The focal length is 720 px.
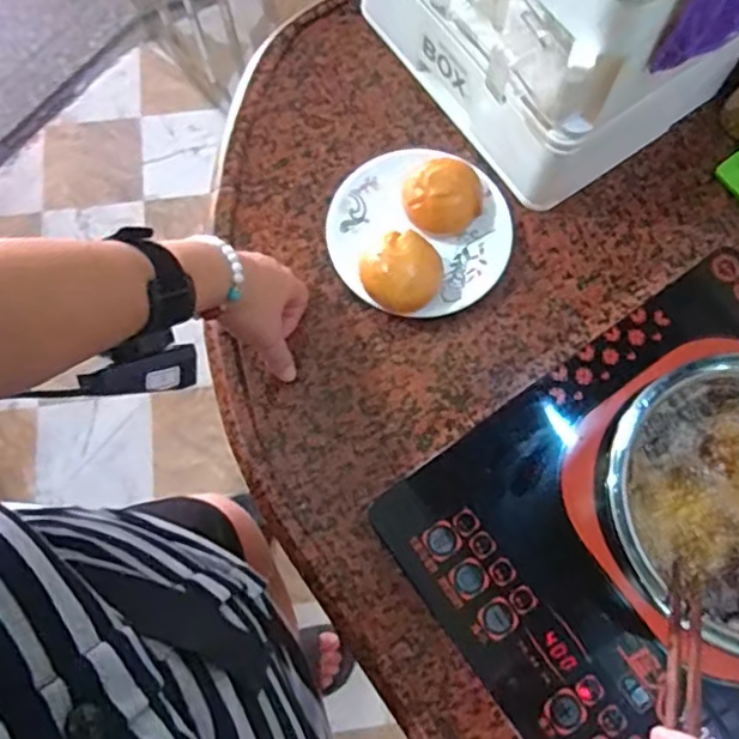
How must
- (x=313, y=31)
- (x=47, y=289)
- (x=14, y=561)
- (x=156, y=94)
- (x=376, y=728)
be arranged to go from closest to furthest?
(x=14, y=561) → (x=47, y=289) → (x=313, y=31) → (x=376, y=728) → (x=156, y=94)

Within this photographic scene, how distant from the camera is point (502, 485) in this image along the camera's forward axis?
551 mm

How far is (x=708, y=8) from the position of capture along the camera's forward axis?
0.44 m

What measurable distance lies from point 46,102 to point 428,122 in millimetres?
1209

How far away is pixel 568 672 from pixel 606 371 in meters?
0.23

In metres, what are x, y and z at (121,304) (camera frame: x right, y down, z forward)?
(-0.138, -0.036, 0.406)

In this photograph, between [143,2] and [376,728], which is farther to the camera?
[143,2]

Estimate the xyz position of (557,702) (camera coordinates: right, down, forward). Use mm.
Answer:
(133, 235, 508)

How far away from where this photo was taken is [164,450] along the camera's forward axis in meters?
1.35

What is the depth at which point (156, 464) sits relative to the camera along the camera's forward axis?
133.9 centimetres

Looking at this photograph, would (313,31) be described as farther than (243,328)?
Yes

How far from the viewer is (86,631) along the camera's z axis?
0.787 feet

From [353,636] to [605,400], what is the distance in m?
0.27

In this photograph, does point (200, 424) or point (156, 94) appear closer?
point (200, 424)

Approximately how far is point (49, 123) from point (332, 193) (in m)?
1.17

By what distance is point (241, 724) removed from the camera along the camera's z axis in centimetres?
32.2

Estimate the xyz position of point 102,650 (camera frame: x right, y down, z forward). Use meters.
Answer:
(-0.088, 0.092, 0.241)

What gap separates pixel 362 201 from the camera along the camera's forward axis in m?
0.63

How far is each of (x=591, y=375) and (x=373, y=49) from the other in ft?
1.26

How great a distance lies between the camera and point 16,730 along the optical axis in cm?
20.5

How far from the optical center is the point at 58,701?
218mm

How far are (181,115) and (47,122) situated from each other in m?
0.28

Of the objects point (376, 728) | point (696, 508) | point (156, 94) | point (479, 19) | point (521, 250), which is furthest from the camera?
point (156, 94)
